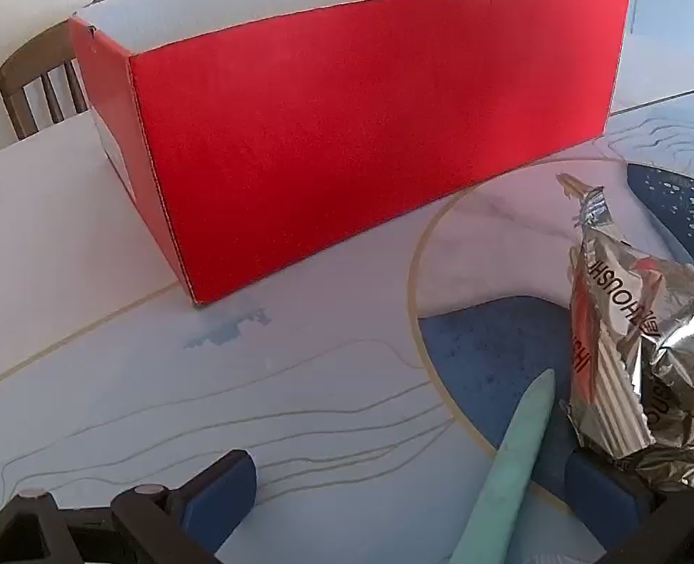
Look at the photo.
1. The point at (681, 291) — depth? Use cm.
roughly 12.6 cm
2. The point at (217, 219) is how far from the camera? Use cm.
roughly 20.2 cm
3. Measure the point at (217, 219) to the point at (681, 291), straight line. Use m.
roughly 0.163 m
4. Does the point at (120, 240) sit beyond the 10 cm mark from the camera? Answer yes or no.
yes
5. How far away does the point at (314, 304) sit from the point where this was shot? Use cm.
roughly 21.8 cm
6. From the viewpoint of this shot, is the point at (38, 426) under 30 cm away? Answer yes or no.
yes
